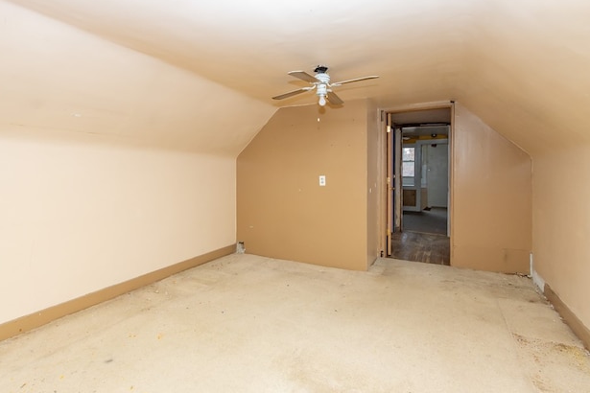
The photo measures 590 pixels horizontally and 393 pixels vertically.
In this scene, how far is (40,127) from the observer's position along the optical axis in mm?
2569

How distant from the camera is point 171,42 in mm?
2315

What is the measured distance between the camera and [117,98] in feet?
9.00

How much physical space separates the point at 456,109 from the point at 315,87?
2.37 m

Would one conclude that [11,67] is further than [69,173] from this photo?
No

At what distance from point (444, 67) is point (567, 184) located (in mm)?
1521

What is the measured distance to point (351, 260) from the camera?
416 centimetres

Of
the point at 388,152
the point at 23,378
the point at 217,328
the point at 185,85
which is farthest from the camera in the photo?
the point at 388,152

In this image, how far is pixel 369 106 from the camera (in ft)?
13.5

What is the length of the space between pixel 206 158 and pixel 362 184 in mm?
2269

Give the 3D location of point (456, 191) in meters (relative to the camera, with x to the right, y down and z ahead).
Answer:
(2.26, -0.07, 4.22)

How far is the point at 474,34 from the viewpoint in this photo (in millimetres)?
2083

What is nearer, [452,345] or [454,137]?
[452,345]

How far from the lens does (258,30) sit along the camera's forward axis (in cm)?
213

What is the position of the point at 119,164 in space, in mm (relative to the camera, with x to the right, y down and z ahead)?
(-1888, -346, 3306)

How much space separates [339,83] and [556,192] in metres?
2.41

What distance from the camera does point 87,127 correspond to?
9.36 feet

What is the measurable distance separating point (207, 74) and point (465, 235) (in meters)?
3.85

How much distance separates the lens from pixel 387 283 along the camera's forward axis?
3.66 m

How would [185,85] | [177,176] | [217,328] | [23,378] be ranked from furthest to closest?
[177,176] > [185,85] > [217,328] > [23,378]

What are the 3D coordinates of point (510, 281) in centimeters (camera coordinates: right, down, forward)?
(264, 104, 367)

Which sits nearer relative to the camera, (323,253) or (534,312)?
(534,312)

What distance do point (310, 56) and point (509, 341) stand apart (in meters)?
2.81
